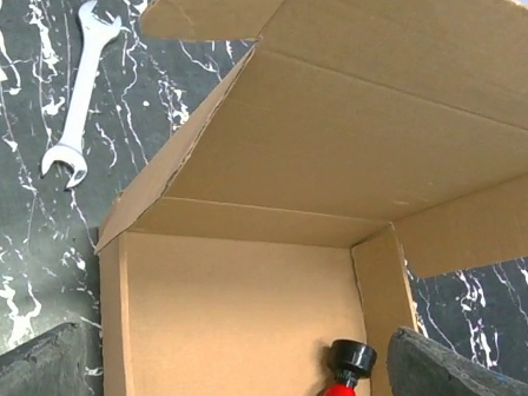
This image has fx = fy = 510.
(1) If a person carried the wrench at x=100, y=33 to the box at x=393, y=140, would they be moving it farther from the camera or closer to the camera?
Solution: closer
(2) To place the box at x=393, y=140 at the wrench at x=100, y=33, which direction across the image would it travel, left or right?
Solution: left
